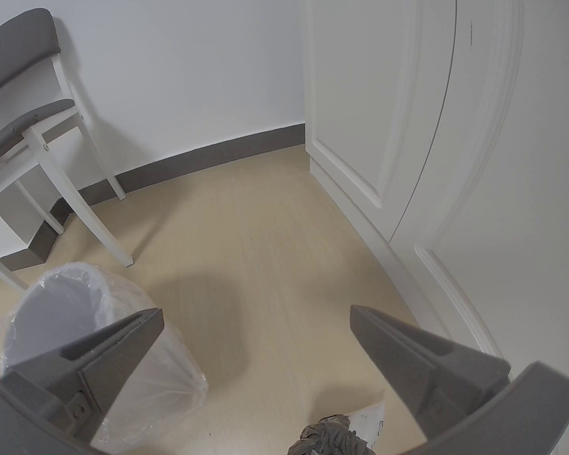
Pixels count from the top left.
Q1. How far do you reckon the spot at pixel <369, 88> is from the spot at pixel <284, 236> (mm)? Number only.
A1. 377

Q2. How far do you reckon the spot at pixel <328, 313> is from the spot at pixel <163, 43> (mm)? Number only.
A2. 853

Q3. How far do you reckon the spot at pixel <200, 213> is from the spot at pixel <366, 228> (mm)? Number only.
A3. 471

